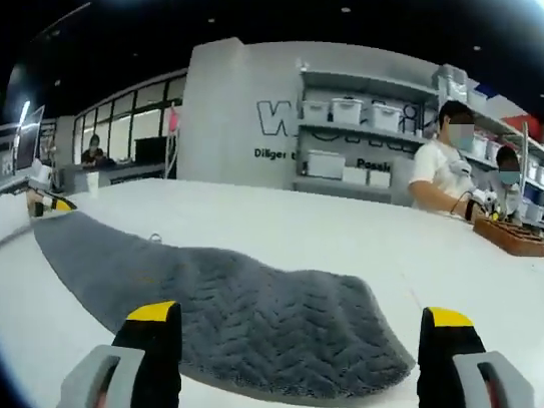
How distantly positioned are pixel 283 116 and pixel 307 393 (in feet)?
8.915

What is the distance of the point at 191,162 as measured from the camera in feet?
9.184

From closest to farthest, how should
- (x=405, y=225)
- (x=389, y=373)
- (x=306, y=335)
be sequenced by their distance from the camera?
(x=389, y=373) → (x=306, y=335) → (x=405, y=225)

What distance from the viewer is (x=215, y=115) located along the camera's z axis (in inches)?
102.99

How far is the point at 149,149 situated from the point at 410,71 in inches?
174.17

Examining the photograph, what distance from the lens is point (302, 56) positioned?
229.8 centimetres

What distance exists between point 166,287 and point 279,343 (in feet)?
0.467

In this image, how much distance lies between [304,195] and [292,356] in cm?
77.3

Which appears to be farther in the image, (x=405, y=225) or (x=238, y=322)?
(x=405, y=225)

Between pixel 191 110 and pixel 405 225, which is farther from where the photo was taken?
pixel 191 110

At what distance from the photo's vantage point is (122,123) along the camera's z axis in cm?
378.2

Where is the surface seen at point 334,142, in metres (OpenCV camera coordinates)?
(0.741, -0.750, 2.425)

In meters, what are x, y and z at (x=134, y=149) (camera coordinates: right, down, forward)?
(-2.999, -1.180, 3.790)

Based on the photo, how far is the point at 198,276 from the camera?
0.236 metres

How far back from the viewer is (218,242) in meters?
0.371

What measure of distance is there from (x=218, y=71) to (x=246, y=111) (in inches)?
29.96

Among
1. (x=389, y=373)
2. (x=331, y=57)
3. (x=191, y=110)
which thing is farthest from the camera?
(x=191, y=110)

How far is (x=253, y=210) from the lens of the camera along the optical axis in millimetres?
606

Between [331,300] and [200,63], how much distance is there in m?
3.282

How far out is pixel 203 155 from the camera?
9.055 feet

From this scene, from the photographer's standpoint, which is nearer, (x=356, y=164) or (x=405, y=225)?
(x=405, y=225)

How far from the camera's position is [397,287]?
0.798ft

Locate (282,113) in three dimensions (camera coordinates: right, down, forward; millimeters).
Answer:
(107, -1143, 2516)
